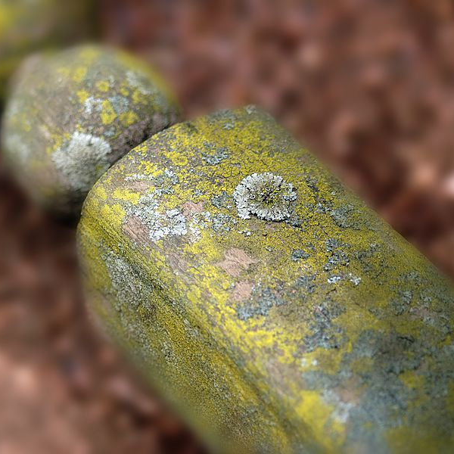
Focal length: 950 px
distance camera the white lichen rosette
Give it in millimeters. Leave out the unit. -> 376
how far away is the spot at 412,169 from the camera in this shot
Give it in millimeters. Leave out the unit. -> 555
Depth order question: does the spot at 428,290 come after the spot at 424,153 going away from the camera? -> no
What distance separates the spot at 381,256 from the camera in millimeters? Leave out the unit. -> 366
How far is the white lichen rosette @ 265,197 from the spot at 428,290 in millimeters? Leave out the unit. -> 73
